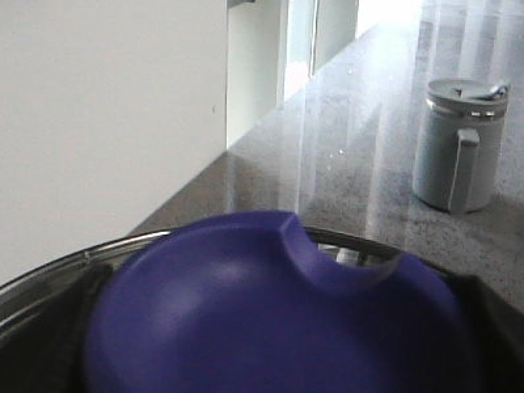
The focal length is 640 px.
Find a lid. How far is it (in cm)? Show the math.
Pixel: (457, 94)
Edge pixels: (427, 93), (507, 100)
Apparent size = sqrt((507 - 427)^2 + (100 - 93)^2) = 80 px
True size ≈ 8.1 cm
Depth = focal length * true size / apparent size = 640 * 8.1 / 80 = 64.8 cm
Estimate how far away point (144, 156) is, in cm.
60.7
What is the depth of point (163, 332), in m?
0.091
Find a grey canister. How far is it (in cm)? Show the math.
Pixel: (455, 176)
Edge pixels: (448, 211), (469, 80)
Apparent size = sqrt((469 - 448)^2 + (211 - 80)^2) = 133 px
True size ≈ 14.4 cm
Depth = focal length * true size / apparent size = 640 * 14.4 / 133 = 69.3 cm
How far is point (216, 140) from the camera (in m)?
0.766
